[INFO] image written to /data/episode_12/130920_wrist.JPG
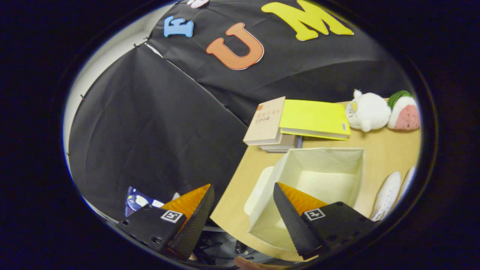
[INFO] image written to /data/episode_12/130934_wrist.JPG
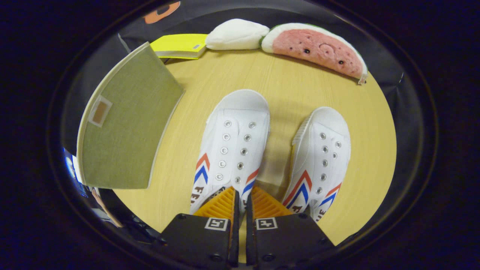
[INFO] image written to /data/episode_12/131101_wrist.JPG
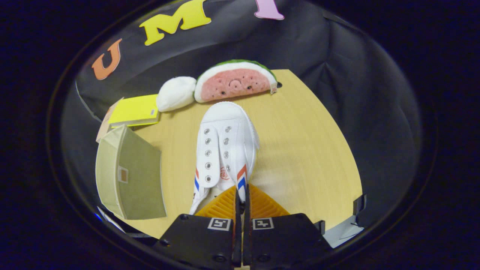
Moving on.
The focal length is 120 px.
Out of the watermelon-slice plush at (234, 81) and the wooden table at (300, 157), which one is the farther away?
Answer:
The watermelon-slice plush sits farther back.
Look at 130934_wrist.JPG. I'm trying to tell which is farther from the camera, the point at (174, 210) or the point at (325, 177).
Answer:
It's the point at (174, 210).
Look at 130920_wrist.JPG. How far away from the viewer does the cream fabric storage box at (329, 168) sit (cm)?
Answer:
Looks like 28.0cm.
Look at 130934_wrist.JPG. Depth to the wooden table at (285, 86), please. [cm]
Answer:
Roughly 19.1cm.
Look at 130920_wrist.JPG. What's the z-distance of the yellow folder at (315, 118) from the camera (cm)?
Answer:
Around 36.9cm.
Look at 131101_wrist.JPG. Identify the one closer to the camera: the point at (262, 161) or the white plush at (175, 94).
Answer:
The point at (262, 161) is nearer.
